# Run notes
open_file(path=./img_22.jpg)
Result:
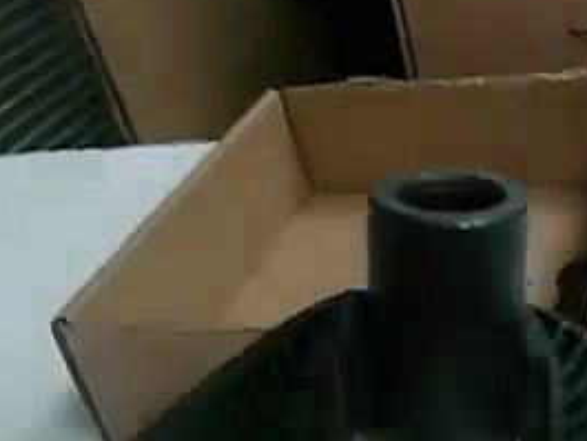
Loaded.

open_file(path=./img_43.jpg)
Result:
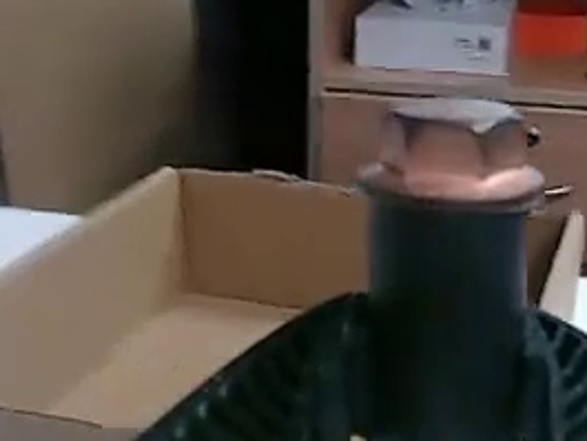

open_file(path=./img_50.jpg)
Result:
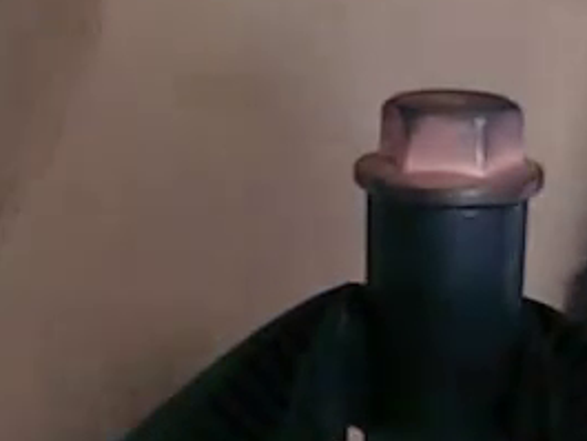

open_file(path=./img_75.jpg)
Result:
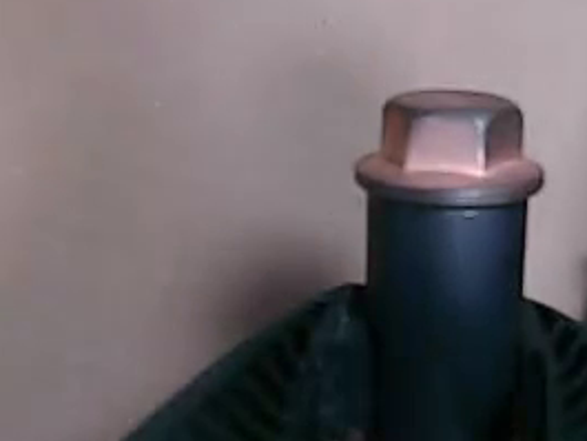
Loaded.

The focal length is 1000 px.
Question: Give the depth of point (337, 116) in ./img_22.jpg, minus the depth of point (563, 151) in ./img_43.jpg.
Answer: -39.6 inches.

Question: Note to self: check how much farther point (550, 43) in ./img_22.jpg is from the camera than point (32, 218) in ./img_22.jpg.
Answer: About 38.6 inches.

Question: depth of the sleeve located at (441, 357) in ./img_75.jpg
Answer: About 4.9 inches.

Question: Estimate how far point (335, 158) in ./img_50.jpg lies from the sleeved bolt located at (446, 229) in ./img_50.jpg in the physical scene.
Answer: About 4.1 inches.

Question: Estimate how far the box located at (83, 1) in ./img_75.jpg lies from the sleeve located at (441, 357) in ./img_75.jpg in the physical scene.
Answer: About 5.0 inches.

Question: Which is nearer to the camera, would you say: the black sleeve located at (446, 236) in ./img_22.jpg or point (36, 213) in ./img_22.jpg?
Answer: The black sleeve located at (446, 236) in ./img_22.jpg.

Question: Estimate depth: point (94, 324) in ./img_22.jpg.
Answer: About 11.8 inches.

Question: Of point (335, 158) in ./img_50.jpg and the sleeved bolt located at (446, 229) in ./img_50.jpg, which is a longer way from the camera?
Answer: Point (335, 158) in ./img_50.jpg.

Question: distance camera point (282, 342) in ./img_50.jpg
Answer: About 4.9 inches.

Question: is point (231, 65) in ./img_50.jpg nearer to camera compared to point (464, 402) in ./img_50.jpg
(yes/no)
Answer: No.

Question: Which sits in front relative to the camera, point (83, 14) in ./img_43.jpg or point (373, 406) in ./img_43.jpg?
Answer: Point (373, 406) in ./img_43.jpg.

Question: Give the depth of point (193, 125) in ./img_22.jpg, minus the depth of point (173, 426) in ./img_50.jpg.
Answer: 56.9 inches.

